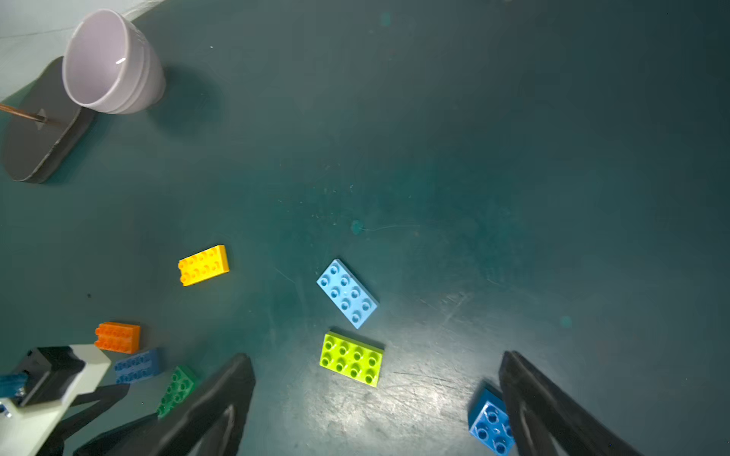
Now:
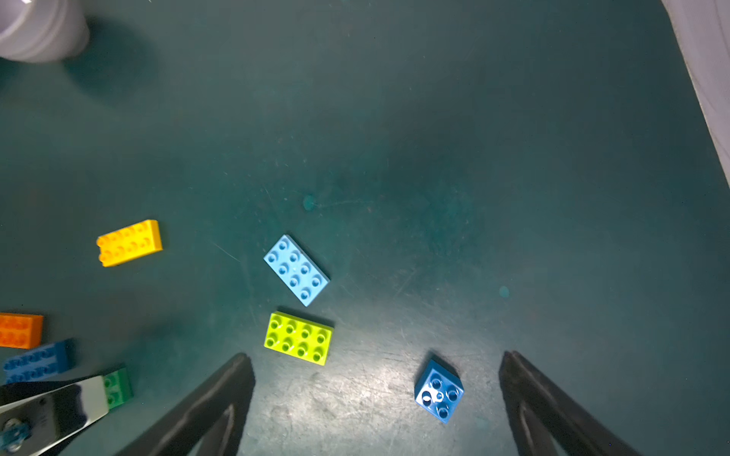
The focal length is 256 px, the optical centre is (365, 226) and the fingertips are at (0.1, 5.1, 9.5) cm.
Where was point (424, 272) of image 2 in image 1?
[475, 298]
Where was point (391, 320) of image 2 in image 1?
[441, 346]
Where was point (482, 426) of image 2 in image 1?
out of view
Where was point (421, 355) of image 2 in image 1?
[474, 383]
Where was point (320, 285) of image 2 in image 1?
[370, 309]
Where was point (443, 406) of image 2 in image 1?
[500, 441]
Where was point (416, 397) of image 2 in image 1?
[470, 427]
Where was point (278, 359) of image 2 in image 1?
[332, 377]
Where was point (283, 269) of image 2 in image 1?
[335, 292]
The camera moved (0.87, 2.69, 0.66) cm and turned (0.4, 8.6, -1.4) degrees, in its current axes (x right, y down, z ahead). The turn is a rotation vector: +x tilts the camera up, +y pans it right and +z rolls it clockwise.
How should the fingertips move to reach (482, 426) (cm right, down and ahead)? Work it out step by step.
In image 1: out of view, so can't triangulate
Estimated depth ≈ 24.3 cm
Right of the camera ≈ 11.1 cm
Down from the camera ≈ 17.8 cm
From the fingertips = (right, down, depth) − fingertips = (11.1, 17.8, 24.3) − (0.1, 5.1, 9.5) = (11.0, 12.7, 14.8) cm
Between the fingers? no
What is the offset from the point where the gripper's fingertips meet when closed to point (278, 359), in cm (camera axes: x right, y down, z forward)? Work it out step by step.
In image 1: (332, 377)
Lens distortion: small, but non-square pixels can throw off triangulation
Estimated depth ≈ 27.0 cm
Right of the camera ≈ -9.3 cm
Down from the camera ≈ 13.2 cm
From the fingertips = (right, down, depth) − fingertips = (-9.3, 13.2, 27.0) − (0.1, 5.1, 9.5) = (-9.4, 8.1, 17.5) cm
Between the fingers? no
